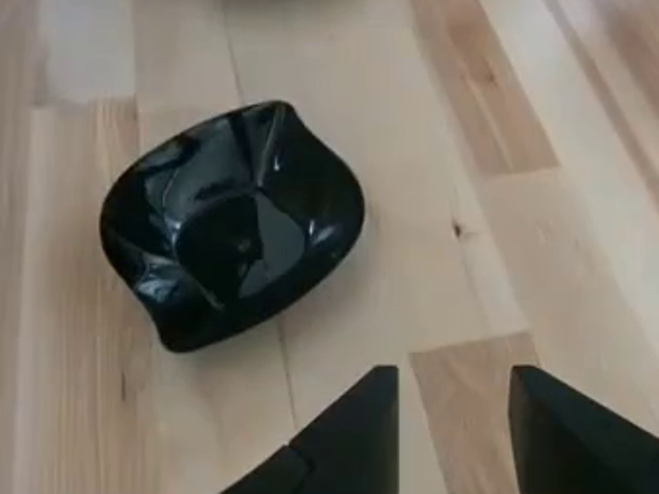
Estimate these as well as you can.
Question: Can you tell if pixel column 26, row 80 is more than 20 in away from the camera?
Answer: no

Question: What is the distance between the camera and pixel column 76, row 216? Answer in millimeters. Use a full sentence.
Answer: Relative to the camera, pixel column 76, row 216 sits at a depth of 258 mm.

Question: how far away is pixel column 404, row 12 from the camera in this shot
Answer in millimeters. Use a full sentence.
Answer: Pixel column 404, row 12 is at a depth of 333 mm.

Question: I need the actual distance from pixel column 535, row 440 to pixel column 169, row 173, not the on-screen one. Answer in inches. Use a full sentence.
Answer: A string stretched from pixel column 535, row 440 to pixel column 169, row 173 would measure 7.1 in.

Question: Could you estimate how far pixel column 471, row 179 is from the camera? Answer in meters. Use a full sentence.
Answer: From the lens, pixel column 471, row 179 is about 0.268 m away.

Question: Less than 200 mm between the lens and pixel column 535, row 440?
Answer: yes

